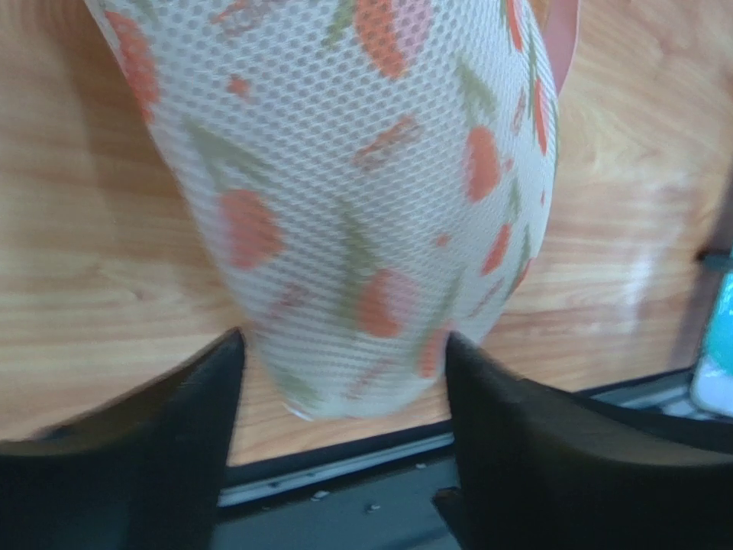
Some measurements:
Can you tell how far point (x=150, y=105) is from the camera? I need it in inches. Around 5.0in.
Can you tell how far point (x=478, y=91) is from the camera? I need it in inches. Around 6.1in.
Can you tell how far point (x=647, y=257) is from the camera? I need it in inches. Around 15.8in.
